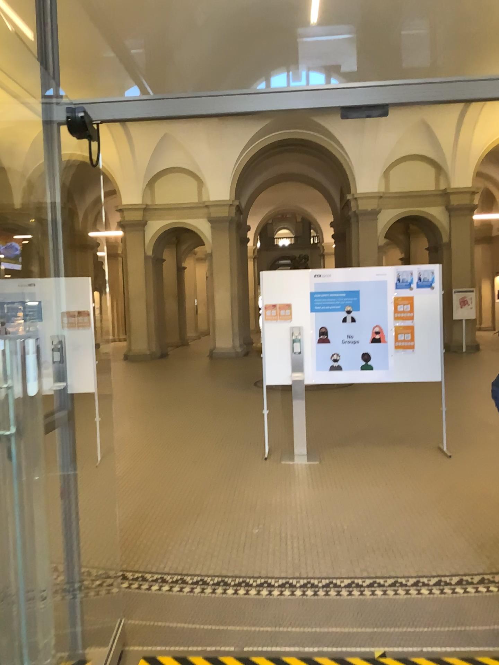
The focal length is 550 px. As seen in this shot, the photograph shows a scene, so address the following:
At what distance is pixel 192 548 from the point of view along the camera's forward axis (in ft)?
11.7

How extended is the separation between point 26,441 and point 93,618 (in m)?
1.76

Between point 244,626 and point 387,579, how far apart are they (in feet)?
2.79

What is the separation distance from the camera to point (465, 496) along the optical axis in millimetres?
4277

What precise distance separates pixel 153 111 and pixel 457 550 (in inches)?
119

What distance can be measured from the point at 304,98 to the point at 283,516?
2.90 meters

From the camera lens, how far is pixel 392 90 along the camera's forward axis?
2.37 metres

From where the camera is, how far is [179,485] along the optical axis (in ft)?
15.7

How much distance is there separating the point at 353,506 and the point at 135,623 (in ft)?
6.54

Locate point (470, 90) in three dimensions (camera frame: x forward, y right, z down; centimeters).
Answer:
(233, 93, -99)

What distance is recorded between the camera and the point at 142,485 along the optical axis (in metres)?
4.79

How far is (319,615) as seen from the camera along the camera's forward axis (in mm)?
2727

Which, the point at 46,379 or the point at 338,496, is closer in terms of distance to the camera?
the point at 46,379

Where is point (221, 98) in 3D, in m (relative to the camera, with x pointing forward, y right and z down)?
(2.36, -0.12, -0.97)

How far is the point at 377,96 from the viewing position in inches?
93.0

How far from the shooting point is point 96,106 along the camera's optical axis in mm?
2430

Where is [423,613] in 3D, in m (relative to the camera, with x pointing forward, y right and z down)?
(2.70, 0.85, 1.40)

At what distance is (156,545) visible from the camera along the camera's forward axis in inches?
142

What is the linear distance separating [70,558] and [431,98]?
7.62ft
